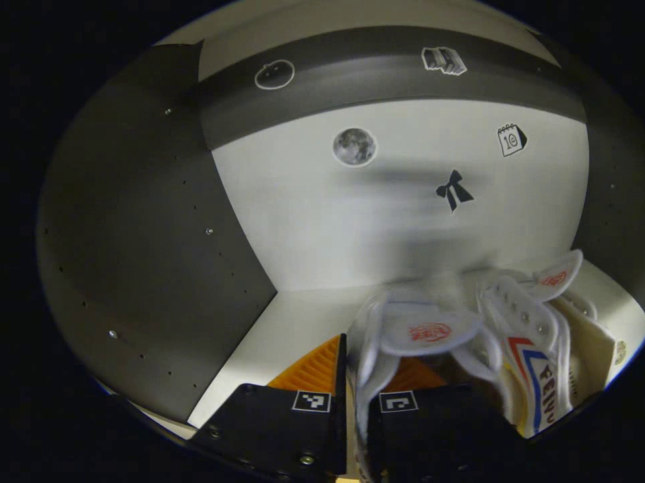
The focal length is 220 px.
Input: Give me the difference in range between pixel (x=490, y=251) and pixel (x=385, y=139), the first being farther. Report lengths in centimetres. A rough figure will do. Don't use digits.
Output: Four centimetres
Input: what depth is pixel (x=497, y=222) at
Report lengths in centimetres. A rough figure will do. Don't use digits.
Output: Nineteen centimetres
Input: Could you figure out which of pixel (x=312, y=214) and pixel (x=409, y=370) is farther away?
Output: Pixel (x=312, y=214)
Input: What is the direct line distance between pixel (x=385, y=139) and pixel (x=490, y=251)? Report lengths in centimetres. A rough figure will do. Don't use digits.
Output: Twenty centimetres
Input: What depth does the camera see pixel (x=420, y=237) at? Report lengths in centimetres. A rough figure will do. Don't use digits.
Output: Twenty-two centimetres
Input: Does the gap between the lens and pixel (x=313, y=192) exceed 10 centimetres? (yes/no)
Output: Yes
